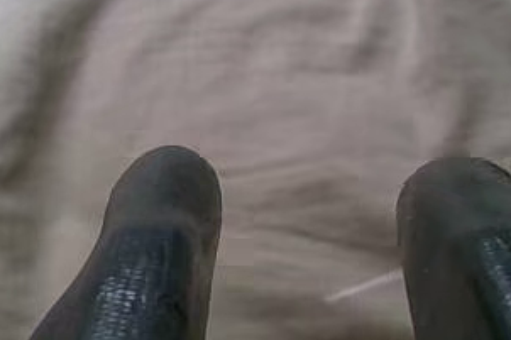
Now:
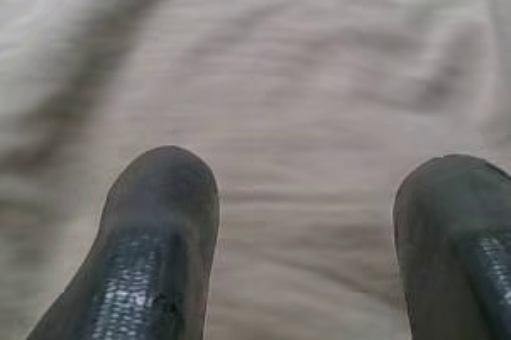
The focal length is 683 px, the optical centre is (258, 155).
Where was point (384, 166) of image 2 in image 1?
[328, 127]
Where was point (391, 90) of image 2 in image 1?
[324, 58]
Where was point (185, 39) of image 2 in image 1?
[130, 43]
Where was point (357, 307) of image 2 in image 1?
[322, 254]
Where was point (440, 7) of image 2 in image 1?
out of view
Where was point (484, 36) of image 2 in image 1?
out of view
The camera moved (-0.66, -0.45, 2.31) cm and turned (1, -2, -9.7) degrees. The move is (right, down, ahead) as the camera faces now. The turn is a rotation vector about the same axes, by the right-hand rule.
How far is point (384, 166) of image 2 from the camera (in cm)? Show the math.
Match in image 1: (328, 127)
Lens distortion: small
Corrected for the turn = (328, 127) rotated by (-1, 2, 9.7) degrees = (355, 153)
Parallax in x = 355 - 384 = -29 px
Pixels from centre = 355 - 258 = 97 px
Depth = (focal length * move right - pixels from centre * move ahead) / parallax = (683 * (-0.66) - 97 * 2.31) / (-29) = (-450.78 - 224.07) / (-29) = -674.85 / (-29) = 23.3 cm
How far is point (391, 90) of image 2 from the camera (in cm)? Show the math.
Match in image 1: (324, 58)
Lens distortion: small
Corrected for the turn = (324, 58) rotated by (-1, 2, 9.7) degrees = (362, 84)
Parallax in x = 362 - 391 = -29 px
Pixels from centre = 362 - 258 = 104 px
Depth = (focal length * move right - pixels from centre * move ahead) / parallax = (683 * (-0.66) - 104 * 2.31) / (-29) = (-450.78 - 240.24) / (-29) = -691.02 / (-29) = 23.8 cm
